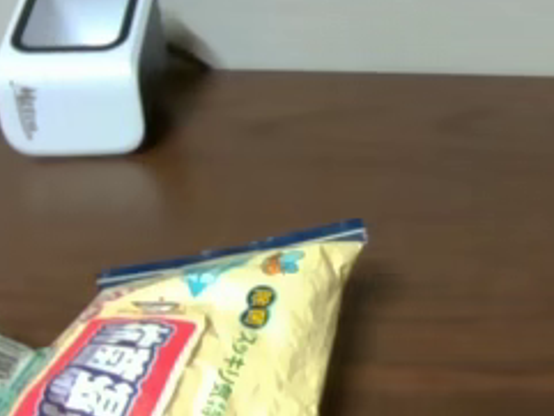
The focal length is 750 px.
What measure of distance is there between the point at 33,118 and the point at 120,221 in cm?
10.4

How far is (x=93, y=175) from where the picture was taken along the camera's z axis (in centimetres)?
49.5

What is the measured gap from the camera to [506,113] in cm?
51.5

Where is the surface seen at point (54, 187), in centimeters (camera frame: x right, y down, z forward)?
(-12.9, -1.2, 48.6)

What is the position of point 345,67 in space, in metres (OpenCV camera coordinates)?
(0.056, -0.110, 0.596)

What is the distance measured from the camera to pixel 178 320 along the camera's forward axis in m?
0.28

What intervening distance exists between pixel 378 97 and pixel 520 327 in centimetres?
26.8

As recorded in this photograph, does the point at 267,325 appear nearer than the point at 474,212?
Yes

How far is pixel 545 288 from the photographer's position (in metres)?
0.35

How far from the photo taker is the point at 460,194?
0.43 metres

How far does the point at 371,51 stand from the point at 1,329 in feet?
1.11

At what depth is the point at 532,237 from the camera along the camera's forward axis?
38.5 centimetres

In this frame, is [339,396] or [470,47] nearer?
[339,396]

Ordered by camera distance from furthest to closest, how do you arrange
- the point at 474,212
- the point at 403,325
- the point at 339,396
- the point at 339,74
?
the point at 339,74 > the point at 474,212 > the point at 403,325 > the point at 339,396

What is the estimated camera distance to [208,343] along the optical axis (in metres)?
0.27

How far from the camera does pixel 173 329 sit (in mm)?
278

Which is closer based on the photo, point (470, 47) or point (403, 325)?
point (403, 325)

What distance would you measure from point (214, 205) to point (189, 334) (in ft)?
0.58

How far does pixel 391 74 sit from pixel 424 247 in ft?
0.77

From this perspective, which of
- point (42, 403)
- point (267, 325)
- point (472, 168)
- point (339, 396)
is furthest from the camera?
point (472, 168)

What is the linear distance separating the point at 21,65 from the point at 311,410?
0.32 metres

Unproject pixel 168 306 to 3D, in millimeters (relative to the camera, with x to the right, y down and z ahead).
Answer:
(-38, 37, 291)

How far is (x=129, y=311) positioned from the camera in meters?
0.29
